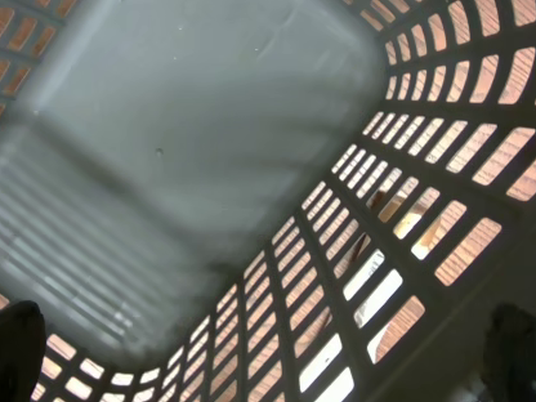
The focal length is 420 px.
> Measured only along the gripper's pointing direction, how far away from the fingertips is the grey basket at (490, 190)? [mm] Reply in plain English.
For the fingertips to be even with the grey basket, the arm must advance 64 millimetres.
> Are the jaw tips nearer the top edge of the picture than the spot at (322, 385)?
Yes.
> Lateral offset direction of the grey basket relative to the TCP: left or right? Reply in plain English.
Aligning the TCP with the grey basket requires a shift to the right.
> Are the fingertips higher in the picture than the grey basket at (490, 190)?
No.
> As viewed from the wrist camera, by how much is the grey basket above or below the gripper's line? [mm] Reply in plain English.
From the hand camera's perspective, the grey basket is offset from the gripper centerline by 2 millimetres up.
